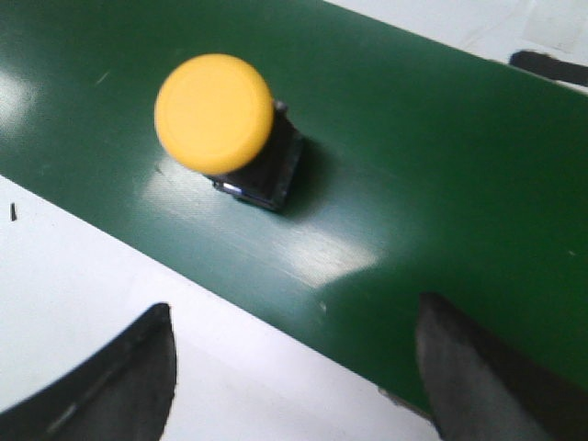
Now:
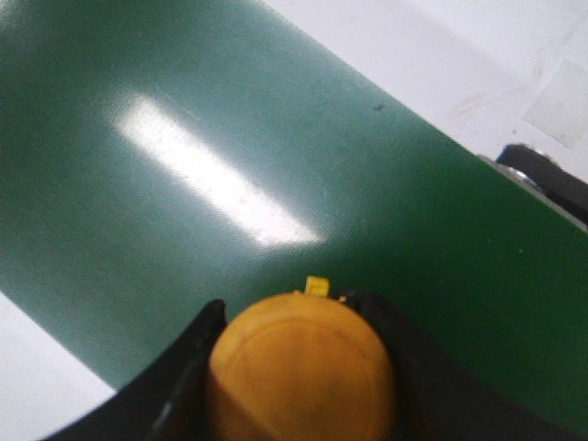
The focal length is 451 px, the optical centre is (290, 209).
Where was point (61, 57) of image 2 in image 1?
[143, 66]
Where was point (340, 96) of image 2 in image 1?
[363, 41]
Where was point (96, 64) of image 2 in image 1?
[170, 65]
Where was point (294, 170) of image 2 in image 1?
[339, 106]
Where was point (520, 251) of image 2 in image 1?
[537, 123]
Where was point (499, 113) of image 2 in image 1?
[500, 38]
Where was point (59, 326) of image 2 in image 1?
[185, 265]
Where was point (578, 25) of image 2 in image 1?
out of view
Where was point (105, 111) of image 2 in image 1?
hidden
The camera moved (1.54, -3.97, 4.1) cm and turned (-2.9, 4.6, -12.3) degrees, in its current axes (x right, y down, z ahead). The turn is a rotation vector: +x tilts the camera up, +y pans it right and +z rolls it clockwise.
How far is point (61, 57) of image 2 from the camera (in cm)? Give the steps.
Same point in image 1: (143, 66)
Lens distortion: small
With the camera's turn undone = (143, 66) rotated by (2.9, -4.6, 12.3) degrees = (137, 3)
Parallax in x = 137 - 61 = 76 px
Pixels from centre = 137 - 290 = -153 px
Depth = (focal length · move right - pixels from centre · move ahead) / parallax = (451 · 1.54 - (-153) · 4.1) / 76 = (694.54 - (-627.3)) / 76 = 1321.84 / 76 = 17.4 cm
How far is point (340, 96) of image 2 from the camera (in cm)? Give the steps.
Same point in image 1: (363, 41)
Lens distortion: small
With the camera's turn undone = (363, 41) rotated by (2.9, -4.6, 12.3) degrees = (364, 33)
Parallax in y = 33 - 96 = -63 px
Pixels from centre = 33 - 209 = -176 px
Depth = (focal length · move down - pixels from centre · move ahead) / parallax = (451 · (-3.97) - (-176) · 4.1) / (-63) = (-1790.47 - (-721.6)) / (-63) = -1068.87 / (-63) = 17.0 cm
